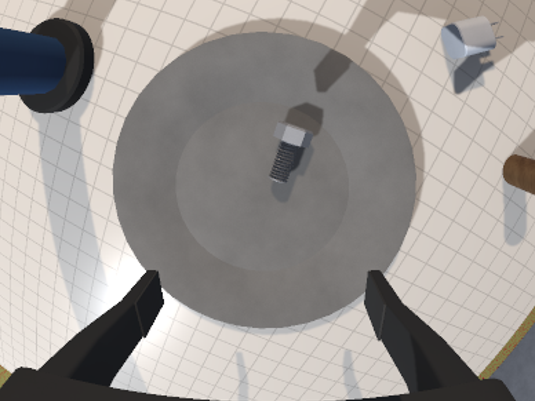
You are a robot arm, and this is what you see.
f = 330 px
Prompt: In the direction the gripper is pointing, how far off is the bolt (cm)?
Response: About 11.6 cm

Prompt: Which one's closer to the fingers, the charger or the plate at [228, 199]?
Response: The plate

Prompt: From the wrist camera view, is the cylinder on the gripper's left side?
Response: No

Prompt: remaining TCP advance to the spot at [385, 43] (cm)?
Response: About 13.8 cm

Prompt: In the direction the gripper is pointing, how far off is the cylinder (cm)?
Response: About 8.7 cm

